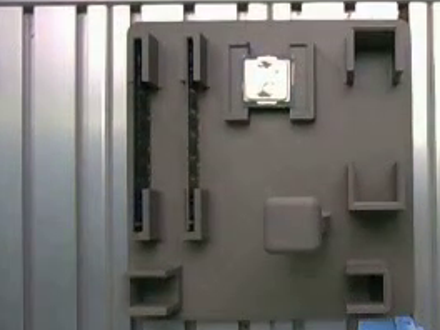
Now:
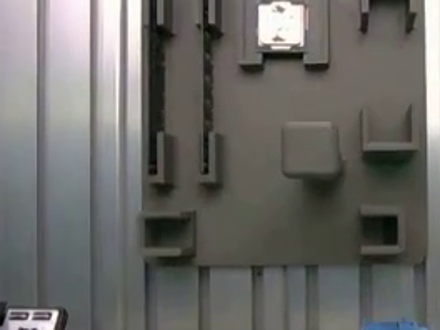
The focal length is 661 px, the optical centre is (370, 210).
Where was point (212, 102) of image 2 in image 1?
[198, 156]
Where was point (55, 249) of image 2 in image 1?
[41, 302]
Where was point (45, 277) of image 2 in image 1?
[32, 328]
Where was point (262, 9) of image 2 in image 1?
[248, 63]
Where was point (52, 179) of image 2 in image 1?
[38, 232]
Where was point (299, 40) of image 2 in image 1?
[285, 95]
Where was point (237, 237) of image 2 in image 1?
[223, 291]
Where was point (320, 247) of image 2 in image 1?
[307, 301]
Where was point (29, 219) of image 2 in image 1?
[15, 272]
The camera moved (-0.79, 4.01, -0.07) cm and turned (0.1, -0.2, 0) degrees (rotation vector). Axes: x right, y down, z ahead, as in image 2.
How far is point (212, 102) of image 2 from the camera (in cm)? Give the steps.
In image 1: (198, 156)
Lens distortion: small
With the camera's turn undone = (198, 156) rotated by (-0.1, 0.2, 0) degrees = (200, 157)
Disparity in y = 157 - 102 = 55 px
Pixels from centre = 157 - 210 = -53 px
Depth = (focal length × move down - pixels from centre × move ahead) / disparity = (661 × 4.01 - (-53) × (-0.07)) / 55 = (2650.61 - 3.71) / 55 = 2646.9 / 55 = 48.1 cm
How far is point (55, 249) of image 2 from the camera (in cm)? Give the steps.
In image 1: (41, 302)
Lens distortion: small
With the camera's turn undone = (41, 302) rotated by (-0.1, 0.2, 0) degrees = (44, 303)
Disparity in y = 303 - 249 = 54 px
Pixels from centre = 303 - 210 = 93 px
Depth = (focal length × move down - pixels from centre × move ahead) / disparity = (661 × 4.01 - 93 × (-0.07)) / 54 = (2650.61 - (-6.51)) / 54 = 2657.12 / 54 = 49.2 cm
